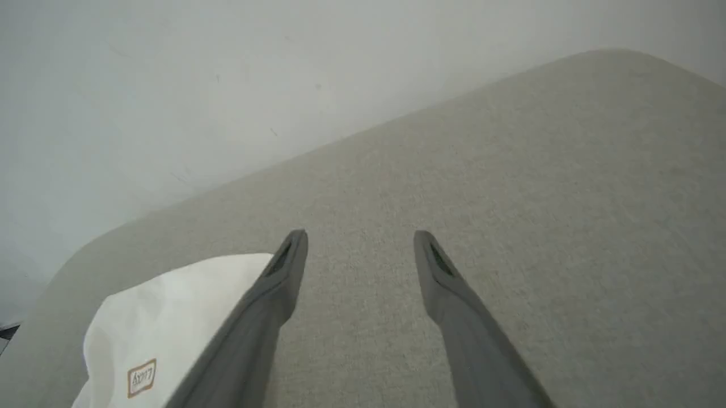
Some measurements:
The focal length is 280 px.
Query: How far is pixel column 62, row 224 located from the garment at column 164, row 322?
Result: 0.812 m
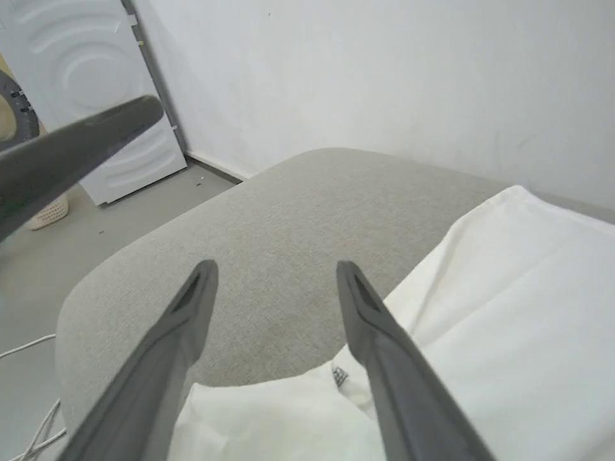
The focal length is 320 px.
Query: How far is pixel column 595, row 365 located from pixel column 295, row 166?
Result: 0.377 m
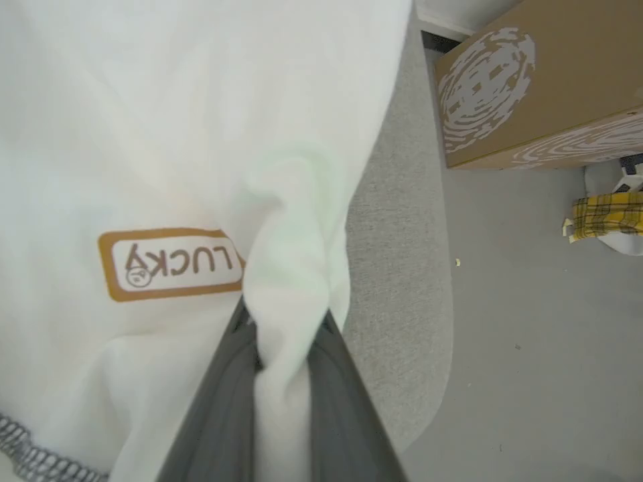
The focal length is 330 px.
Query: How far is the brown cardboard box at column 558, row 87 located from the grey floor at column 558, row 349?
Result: 0.657 m
